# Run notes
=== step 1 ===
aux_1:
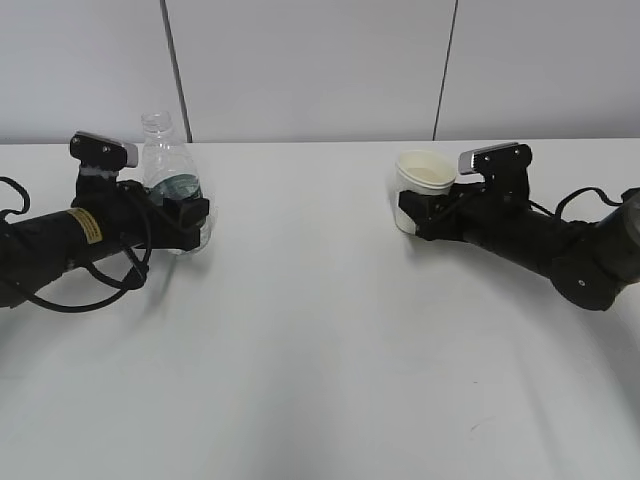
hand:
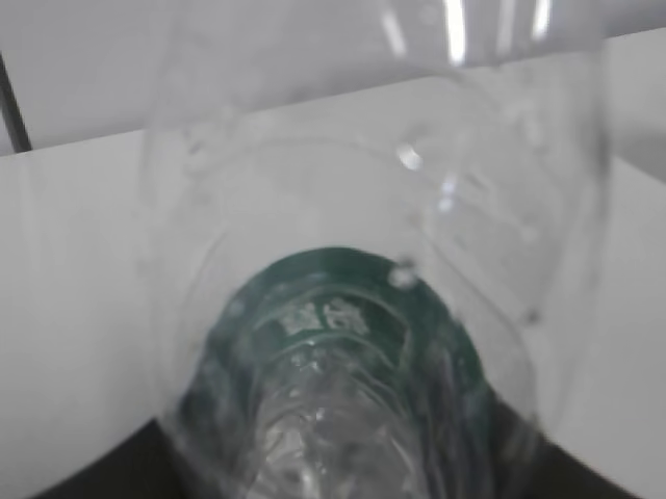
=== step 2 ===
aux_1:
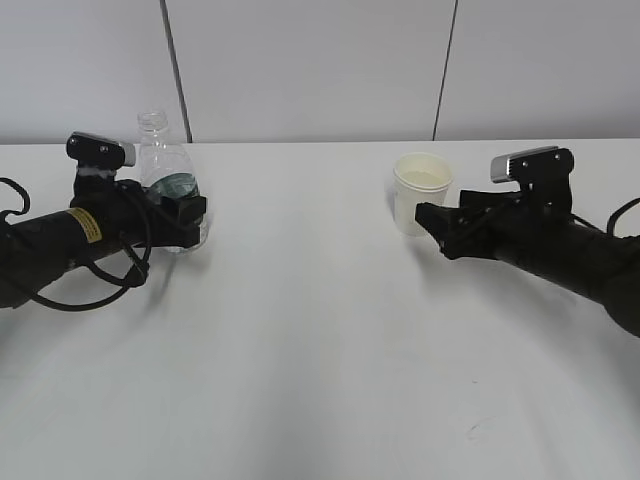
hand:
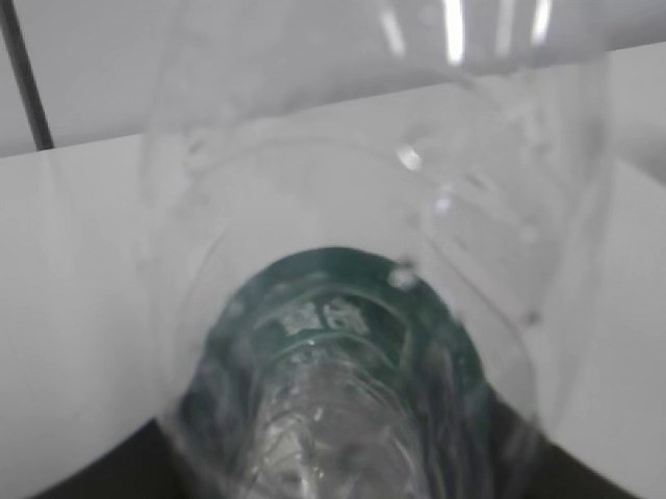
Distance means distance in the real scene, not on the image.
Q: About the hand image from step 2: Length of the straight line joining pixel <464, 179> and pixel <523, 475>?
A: roughly 9.5 inches
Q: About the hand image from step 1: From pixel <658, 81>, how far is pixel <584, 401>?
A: Around 14.0 inches, point to point.
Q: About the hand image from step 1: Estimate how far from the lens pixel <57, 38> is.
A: 9.8 inches from the camera.
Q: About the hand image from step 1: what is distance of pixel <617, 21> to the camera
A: Estimated at 20.7 inches.
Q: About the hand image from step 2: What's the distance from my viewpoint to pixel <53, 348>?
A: Approximately 7.1 inches.
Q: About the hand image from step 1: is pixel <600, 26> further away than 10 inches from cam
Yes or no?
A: yes
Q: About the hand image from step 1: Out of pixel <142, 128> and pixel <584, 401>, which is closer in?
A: I'd say pixel <584, 401>.
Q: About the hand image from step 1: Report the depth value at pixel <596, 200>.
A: Depth: 11.2 inches.
